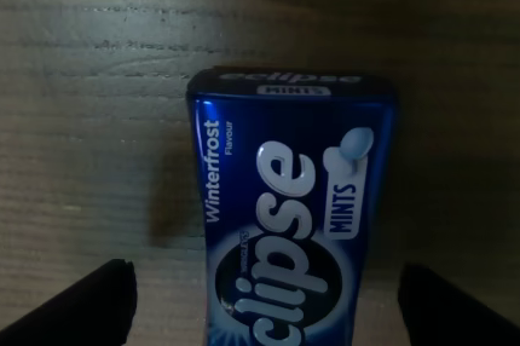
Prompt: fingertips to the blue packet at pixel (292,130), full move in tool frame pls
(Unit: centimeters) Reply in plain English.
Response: 0.3 centimeters to the right, 4.3 centimeters up and 1.0 centimeters back, relative to the hand.

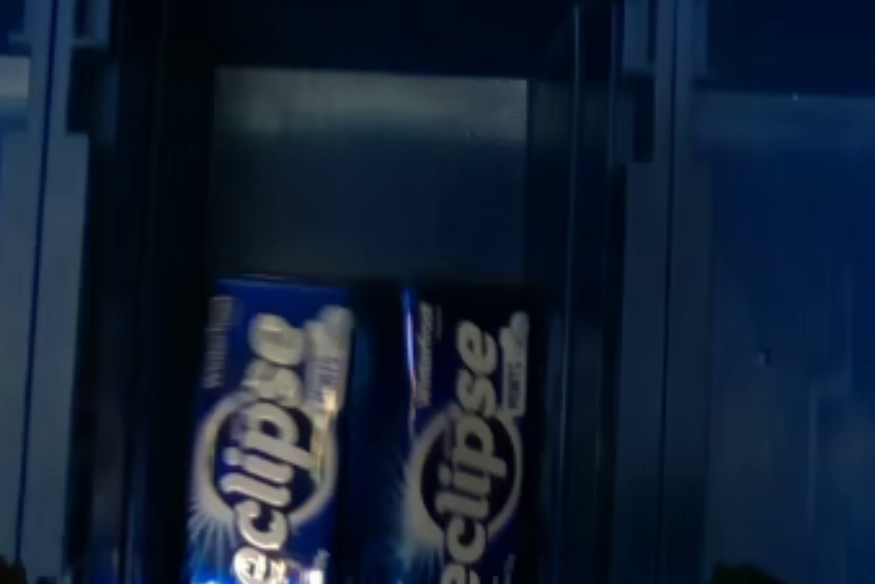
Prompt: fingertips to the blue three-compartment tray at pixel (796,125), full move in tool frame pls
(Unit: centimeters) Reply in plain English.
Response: 10.5 centimeters to the right, 1.3 centimeters up and 14.0 centimeters forward, relative to the hand.

